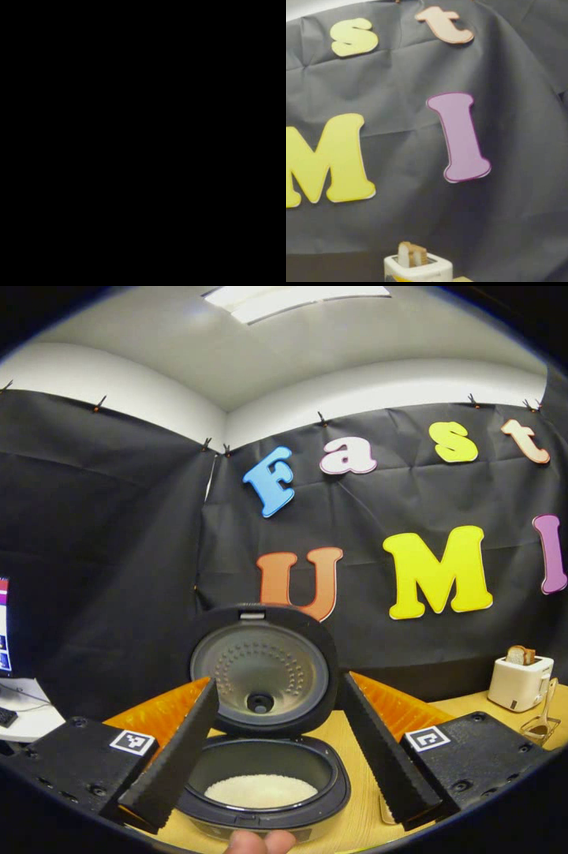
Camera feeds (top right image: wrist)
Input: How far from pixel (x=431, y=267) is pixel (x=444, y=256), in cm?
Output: 22.5 cm
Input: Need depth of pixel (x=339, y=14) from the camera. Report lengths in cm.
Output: 96.7 cm
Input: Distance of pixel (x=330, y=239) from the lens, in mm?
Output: 592 mm
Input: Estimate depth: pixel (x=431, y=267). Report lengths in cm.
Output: 44.1 cm
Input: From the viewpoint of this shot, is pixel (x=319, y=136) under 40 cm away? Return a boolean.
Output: false
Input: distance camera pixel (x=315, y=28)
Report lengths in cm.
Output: 93.2 cm
